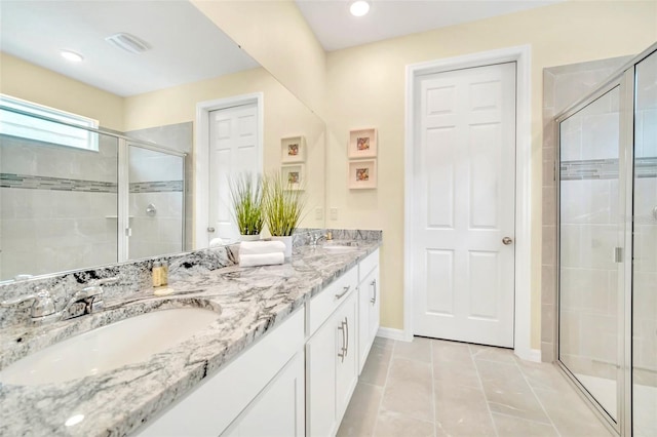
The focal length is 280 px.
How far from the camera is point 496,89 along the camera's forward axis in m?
2.19

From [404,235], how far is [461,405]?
1.20 metres

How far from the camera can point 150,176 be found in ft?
3.38

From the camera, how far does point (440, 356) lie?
82.3 inches

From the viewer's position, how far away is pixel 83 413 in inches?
13.8

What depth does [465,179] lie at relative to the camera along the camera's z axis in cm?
226

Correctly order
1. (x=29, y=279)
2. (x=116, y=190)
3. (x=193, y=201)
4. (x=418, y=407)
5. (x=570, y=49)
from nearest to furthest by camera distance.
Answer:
1. (x=29, y=279)
2. (x=116, y=190)
3. (x=193, y=201)
4. (x=418, y=407)
5. (x=570, y=49)

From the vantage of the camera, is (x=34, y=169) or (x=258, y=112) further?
(x=258, y=112)

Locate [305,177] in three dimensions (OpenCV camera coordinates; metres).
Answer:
(-0.19, -0.33, 2.26)

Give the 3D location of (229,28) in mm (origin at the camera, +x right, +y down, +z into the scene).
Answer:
(-502, -964, 1400)

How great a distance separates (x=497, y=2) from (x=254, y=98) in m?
1.92

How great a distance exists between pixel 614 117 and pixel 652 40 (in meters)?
0.82

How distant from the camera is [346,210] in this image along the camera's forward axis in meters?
2.53

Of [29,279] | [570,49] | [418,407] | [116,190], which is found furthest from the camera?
[570,49]

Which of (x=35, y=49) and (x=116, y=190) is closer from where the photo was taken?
(x=35, y=49)

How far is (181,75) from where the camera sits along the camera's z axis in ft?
3.80

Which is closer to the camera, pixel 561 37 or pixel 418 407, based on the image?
pixel 418 407

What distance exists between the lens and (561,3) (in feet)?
6.48

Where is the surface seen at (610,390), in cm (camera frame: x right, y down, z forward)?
(151, 92, 148)

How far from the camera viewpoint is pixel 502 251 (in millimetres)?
2191

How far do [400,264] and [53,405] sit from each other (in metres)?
2.25

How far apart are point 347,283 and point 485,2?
225 centimetres

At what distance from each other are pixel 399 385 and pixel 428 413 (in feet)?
0.85
